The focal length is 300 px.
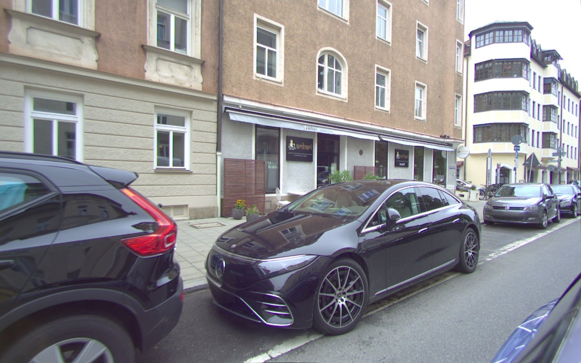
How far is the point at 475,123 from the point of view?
32340 mm

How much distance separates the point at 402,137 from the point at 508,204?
6.85 meters

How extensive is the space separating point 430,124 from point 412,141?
2.87 meters

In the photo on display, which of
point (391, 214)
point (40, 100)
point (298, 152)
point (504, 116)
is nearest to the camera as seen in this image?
point (391, 214)

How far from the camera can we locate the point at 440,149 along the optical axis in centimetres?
2045

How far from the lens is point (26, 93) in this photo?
22.5ft

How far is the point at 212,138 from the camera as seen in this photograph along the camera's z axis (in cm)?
952

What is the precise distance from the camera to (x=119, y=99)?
7.88 m

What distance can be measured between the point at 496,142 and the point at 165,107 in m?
33.5

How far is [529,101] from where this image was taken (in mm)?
31457

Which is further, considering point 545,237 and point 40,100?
point 40,100

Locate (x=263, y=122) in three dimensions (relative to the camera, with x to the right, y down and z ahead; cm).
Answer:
(-81, -184, 1034)

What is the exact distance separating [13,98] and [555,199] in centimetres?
1577

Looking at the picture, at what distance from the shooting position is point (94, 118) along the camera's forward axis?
753cm

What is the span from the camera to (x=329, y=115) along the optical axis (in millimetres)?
12597

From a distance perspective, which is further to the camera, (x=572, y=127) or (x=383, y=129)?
(x=572, y=127)

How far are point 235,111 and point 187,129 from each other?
1587 mm

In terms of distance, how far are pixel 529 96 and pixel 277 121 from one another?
33.3m

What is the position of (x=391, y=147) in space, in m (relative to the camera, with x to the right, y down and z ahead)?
(5.49, -1.52, 15.76)

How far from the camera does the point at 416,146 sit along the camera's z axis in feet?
56.7

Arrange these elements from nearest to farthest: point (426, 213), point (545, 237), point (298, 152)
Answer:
1. point (426, 213)
2. point (545, 237)
3. point (298, 152)

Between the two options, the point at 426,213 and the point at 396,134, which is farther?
the point at 396,134

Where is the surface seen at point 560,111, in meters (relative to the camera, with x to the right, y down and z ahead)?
(37.00, -8.64, 40.62)
